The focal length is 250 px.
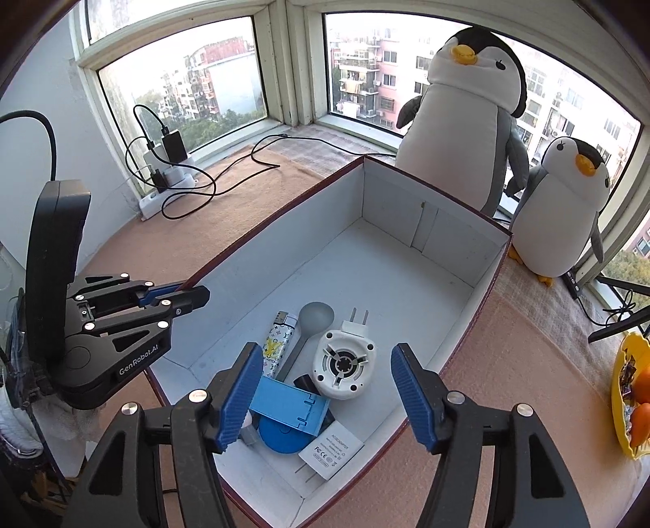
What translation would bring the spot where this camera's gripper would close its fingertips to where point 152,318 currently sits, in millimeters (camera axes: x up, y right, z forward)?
(13, -116, 7)

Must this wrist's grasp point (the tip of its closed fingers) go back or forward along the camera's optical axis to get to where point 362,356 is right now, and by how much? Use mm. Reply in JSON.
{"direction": "forward", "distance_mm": 67}

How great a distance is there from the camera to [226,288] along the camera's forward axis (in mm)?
221

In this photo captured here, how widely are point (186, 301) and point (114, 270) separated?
30.2 cm

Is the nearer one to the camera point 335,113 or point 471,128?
point 471,128

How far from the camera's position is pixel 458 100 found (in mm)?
218

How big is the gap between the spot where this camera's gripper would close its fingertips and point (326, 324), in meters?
0.132

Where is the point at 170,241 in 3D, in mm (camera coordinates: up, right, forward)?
(67, -256, 350)

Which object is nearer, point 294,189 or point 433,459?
point 433,459

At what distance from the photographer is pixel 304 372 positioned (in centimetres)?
23.6

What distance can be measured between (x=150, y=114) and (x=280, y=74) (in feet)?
1.020

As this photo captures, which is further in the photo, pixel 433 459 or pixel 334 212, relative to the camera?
pixel 334 212

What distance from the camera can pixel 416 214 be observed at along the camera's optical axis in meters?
0.274

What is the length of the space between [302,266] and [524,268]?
33.2 cm

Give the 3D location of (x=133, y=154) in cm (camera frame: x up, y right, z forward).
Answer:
(26.2, -39.5, 34.7)

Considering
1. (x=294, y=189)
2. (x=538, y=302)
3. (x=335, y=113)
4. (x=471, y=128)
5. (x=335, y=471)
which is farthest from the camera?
(x=335, y=113)

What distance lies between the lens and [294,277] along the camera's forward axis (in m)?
0.297

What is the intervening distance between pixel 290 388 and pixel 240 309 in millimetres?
102

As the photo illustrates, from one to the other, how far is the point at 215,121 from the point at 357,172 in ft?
1.440

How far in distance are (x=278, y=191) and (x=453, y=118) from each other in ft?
0.962

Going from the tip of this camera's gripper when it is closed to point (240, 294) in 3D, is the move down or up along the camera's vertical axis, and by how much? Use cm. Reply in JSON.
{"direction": "up", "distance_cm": 2.5}

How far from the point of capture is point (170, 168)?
1.252 feet

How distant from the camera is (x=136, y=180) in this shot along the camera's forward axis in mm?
372

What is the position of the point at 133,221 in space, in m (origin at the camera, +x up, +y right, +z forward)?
(0.123, -0.392, 0.386)

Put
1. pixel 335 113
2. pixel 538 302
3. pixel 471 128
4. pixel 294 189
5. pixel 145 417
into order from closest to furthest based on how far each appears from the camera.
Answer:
1. pixel 145 417
2. pixel 471 128
3. pixel 538 302
4. pixel 294 189
5. pixel 335 113

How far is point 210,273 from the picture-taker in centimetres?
19.4

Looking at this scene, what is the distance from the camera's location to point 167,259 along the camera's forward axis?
330 millimetres
